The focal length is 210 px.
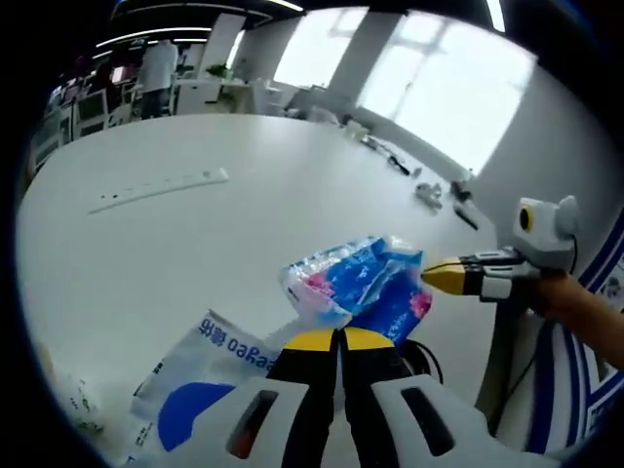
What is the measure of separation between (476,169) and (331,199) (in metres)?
2.010

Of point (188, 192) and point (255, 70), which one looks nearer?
point (188, 192)

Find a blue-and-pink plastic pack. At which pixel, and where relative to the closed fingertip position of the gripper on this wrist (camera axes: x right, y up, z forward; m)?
(356, 281), offset (0.023, 0.016, 0.045)

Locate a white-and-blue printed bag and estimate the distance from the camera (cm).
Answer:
[200, 385], 11.2 cm

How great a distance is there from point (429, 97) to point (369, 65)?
95.4 cm

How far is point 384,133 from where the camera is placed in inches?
85.25

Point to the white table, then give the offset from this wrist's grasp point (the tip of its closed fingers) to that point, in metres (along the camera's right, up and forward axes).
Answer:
(244,214), offset (-0.135, 0.092, 0.179)

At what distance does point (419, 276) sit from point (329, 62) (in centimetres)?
352.6

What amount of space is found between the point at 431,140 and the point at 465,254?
187.7 centimetres

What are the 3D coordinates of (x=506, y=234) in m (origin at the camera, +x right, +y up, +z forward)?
(1.827, 0.060, 1.588)

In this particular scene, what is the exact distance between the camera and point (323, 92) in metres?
1.913

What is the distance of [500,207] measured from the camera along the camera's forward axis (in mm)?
1569

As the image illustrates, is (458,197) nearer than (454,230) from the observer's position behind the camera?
No

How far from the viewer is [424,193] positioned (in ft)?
2.358

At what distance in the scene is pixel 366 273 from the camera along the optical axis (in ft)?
0.589

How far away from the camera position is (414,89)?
5.747 ft

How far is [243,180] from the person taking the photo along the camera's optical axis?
0.371m

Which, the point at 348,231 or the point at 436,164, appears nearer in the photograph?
the point at 348,231

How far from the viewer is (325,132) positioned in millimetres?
954

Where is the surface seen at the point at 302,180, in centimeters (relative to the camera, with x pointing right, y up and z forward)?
(-6.6, 13.5, 45.6)

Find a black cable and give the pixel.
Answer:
[421,353]

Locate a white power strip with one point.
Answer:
(156, 188)
